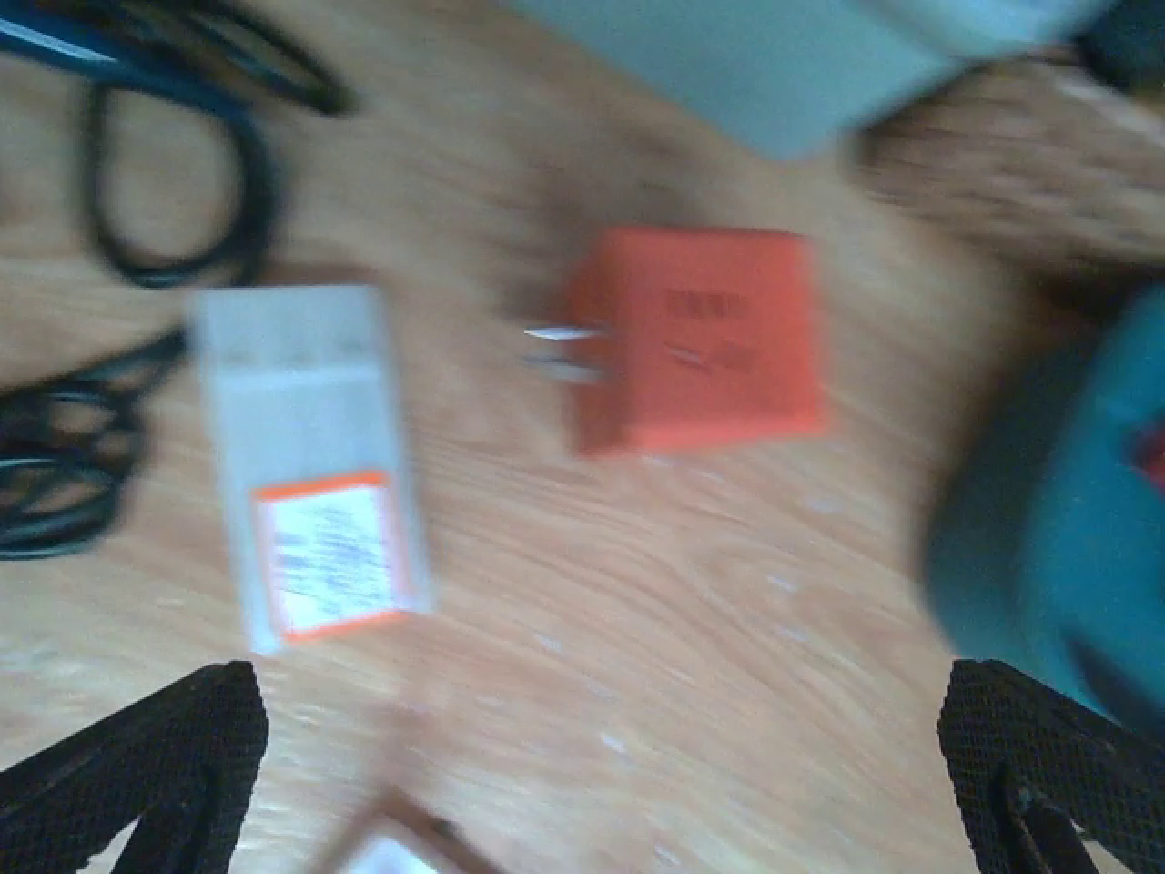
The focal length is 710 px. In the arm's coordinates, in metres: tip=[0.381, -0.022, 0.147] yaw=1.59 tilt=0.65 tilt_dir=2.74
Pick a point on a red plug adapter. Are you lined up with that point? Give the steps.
Red plug adapter: pixel (688, 335)
Going straight down, the gripper lands at: (475, 609)
Error right in the image ≈ 0.046 m
Error up in the image ≈ 0.074 m
Image right, in the arm's axes = (cos(yaw), sin(yaw)) = (cos(1.59), sin(1.59)) = (-0.019, 1.000)
Image up, in the arm's axes = (-sin(yaw), cos(yaw)) = (-1.000, -0.019)
Move = error right · image right + error up · image up = 0.046 · (-0.019, 1.000) + 0.074 · (-1.000, -0.019) = (-0.075, 0.045) m
New position = tip + move = (0.381, -0.022) + (-0.075, 0.045) = (0.306, 0.023) m
Length of the move = √((-0.075)² + 0.045²) = 0.087 m
Lined up (within 0.02 m)? 0.087 ≥ 0.02, so no
